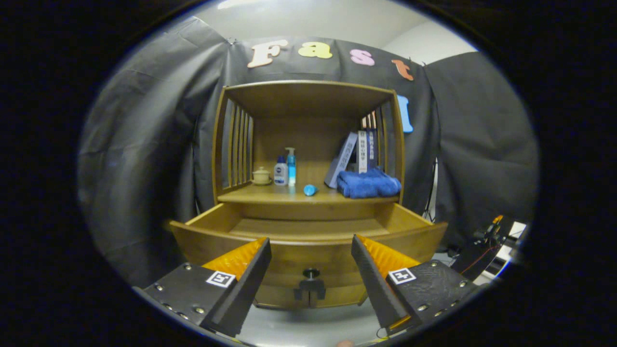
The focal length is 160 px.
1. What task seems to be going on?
The gripper seems to be opening or closing a wooden drawer.
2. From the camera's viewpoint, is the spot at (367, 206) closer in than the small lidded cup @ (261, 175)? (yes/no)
Yes.
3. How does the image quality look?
Fisheye view with dark edges, fairly clear
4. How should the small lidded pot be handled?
Gently, keeping it upright so the lid stays on
